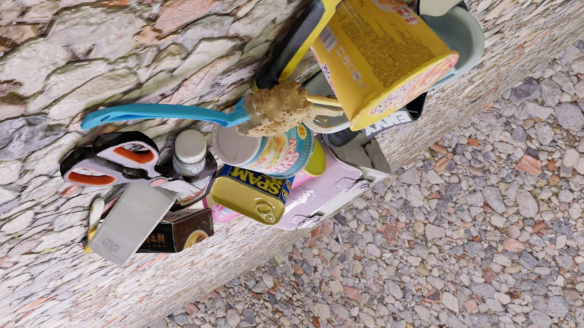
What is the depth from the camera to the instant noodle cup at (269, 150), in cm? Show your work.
Edges: (211, 147), (314, 146)
Physical span across the view ≈ 12.6 cm
Span in the image = √((314 − 211)² + (147 − 146)²) = 103 px
Focal length ≈ 620 px
Depth = focal length × physical span ÷ span in the image = 620 × 12.6 ÷ 103 = 75.8 cm
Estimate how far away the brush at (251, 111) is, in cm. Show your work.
Edges: (81, 129), (306, 96)
Physical span across the view ≈ 22.2 cm
Span in the image = √((306 − 81)² + (129 − 96)²) = 227 px
Depth = focal length × physical span ÷ span in the image = 620 × 22.2 ÷ 227 = 60.6 cm
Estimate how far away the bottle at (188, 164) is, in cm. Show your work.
Edges: (188, 129), (188, 206)
Physical span across the view ≈ 9.8 cm
Span in the image = 206 − 129 = 77 px
Depth = focal length × physical span ÷ span in the image = 620 × 9.8 ÷ 77 = 78.9 cm
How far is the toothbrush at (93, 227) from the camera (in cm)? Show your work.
Edges: (100, 196), (86, 253)
Physical span across the view ≈ 7.7 cm
Span in the image = √((100 − 86)² + (253 − 196)²) = 59 px
Depth = focal length × physical span ÷ span in the image = 620 × 7.7 ÷ 59 = 80.9 cm
